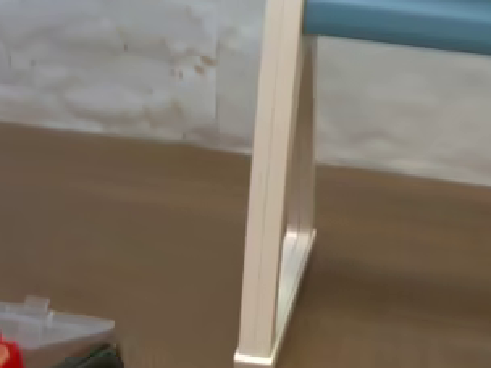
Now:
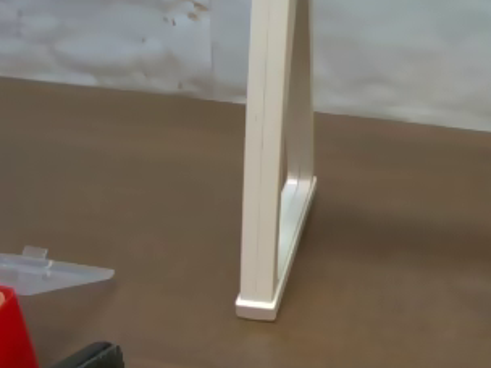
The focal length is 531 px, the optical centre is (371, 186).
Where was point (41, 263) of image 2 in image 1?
[42, 314]
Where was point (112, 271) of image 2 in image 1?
[112, 323]
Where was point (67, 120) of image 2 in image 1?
[72, 167]
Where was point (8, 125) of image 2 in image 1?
[15, 171]
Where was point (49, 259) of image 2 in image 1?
[50, 309]
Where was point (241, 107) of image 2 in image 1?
[245, 159]
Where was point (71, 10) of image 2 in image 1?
[82, 61]
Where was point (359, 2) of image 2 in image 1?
[360, 60]
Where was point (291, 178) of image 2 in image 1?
[291, 231]
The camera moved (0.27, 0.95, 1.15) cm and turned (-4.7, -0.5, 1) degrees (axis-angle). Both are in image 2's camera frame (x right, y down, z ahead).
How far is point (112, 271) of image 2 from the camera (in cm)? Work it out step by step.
Same point in image 1: (112, 323)
Lens distortion: small
With the camera's turn undone = (112, 323) rotated by (4.7, 0.5, -1) degrees = (124, 281)
Disparity in x = 124 - 112 = 12 px
Pixels from centre = 124 - 371 = -247 px
Depth = (focal length * move right - pixels from centre * move ahead) / disparity = (531 * 0.27 - (-247) * 1.15) / 12 = (143.37 - (-284.05)) / 12 = 427.42 / 12 = 35.6 cm
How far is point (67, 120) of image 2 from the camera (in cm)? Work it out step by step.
Same point in image 1: (72, 167)
Lens distortion: small
With the camera's turn undone = (72, 167) rotated by (4.7, 0.5, -1) degrees = (76, 129)
Disparity in x = 76 - 67 = 9 px, too small to triangulate
Depth: about 55.5 cm
